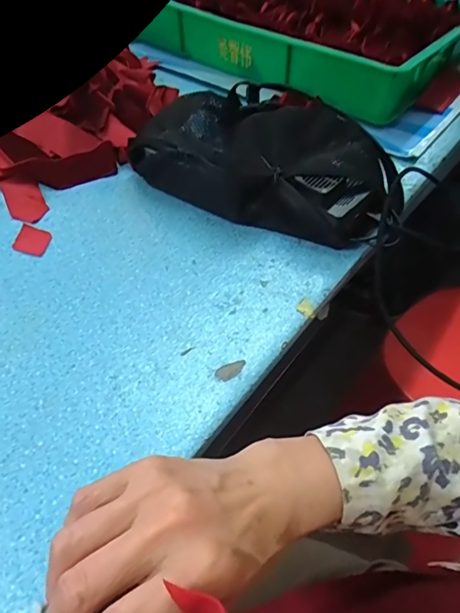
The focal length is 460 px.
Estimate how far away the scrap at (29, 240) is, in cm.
46.4
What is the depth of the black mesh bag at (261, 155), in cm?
50.5
